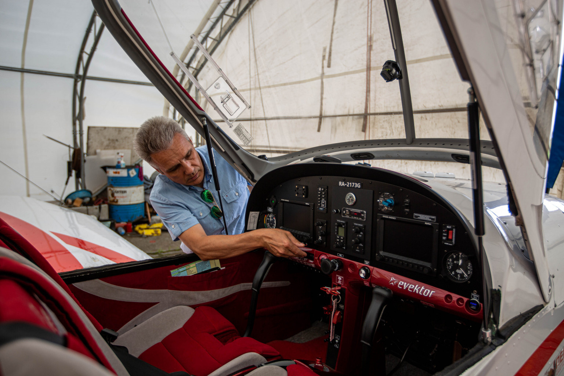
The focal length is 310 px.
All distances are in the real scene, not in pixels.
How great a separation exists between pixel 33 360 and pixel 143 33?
147cm

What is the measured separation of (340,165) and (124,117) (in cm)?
655

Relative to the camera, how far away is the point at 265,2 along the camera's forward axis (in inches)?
58.9

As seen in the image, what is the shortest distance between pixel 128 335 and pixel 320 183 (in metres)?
1.11

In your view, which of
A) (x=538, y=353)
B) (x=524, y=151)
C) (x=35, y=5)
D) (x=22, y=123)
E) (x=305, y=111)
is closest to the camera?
(x=524, y=151)

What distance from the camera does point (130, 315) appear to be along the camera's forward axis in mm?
1501

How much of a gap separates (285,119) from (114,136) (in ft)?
19.7

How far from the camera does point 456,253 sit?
1.05 meters

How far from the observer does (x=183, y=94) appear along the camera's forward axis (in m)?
1.59

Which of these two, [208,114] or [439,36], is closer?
[439,36]

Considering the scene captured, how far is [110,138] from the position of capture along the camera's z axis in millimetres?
6582

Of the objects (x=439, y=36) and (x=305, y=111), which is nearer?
(x=439, y=36)

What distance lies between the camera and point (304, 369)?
3.37 ft

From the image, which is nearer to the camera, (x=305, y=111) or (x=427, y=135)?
(x=427, y=135)

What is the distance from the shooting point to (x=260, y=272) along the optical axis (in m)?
1.58

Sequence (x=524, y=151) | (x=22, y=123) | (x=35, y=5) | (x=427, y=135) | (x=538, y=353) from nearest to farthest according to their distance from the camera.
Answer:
(x=524, y=151)
(x=538, y=353)
(x=427, y=135)
(x=35, y=5)
(x=22, y=123)

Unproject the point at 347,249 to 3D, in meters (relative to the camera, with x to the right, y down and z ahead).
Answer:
(0.29, 0.27, 1.40)

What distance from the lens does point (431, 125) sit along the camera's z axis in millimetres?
1448

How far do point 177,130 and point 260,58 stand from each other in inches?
22.6

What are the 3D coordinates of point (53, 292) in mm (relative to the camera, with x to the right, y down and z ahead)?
(-324, 149, 444)

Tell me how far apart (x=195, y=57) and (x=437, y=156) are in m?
1.29

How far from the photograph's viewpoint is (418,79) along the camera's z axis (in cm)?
138

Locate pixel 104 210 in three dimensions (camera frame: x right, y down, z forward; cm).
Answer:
(-328, 42, 577)
